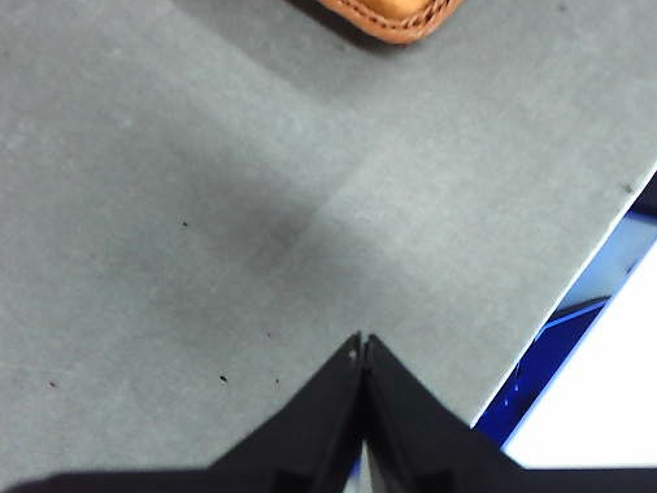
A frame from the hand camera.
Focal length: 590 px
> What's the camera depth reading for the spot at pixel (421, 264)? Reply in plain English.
From the viewpoint of this photo, the spot at pixel (421, 264) is 42.6 centimetres away.
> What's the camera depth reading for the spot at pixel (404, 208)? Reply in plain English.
From the viewpoint of this photo, the spot at pixel (404, 208) is 44.0 centimetres away.
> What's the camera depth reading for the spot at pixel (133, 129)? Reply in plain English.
From the viewpoint of this photo, the spot at pixel (133, 129) is 49.1 centimetres away.
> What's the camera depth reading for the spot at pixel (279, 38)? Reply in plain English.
From the viewpoint of this photo, the spot at pixel (279, 38) is 49.7 centimetres away.
